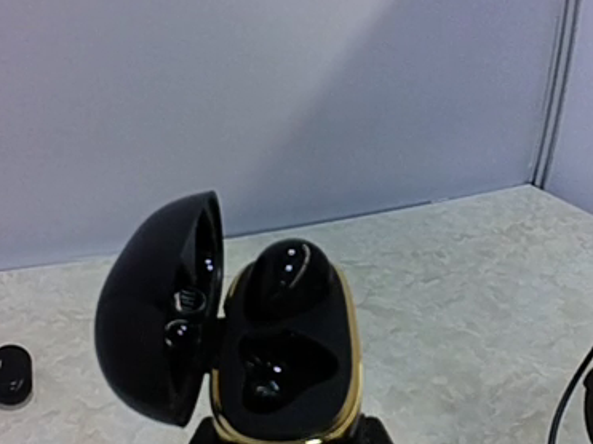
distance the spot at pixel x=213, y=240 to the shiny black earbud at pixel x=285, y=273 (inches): 0.7
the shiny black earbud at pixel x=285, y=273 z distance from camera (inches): 3.6
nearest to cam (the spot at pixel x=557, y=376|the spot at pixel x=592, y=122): spot at pixel x=557, y=376
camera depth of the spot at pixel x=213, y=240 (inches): 3.9
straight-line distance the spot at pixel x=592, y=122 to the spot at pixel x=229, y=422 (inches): 41.9
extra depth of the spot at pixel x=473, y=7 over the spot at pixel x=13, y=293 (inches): 9.6
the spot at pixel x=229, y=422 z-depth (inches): 3.0
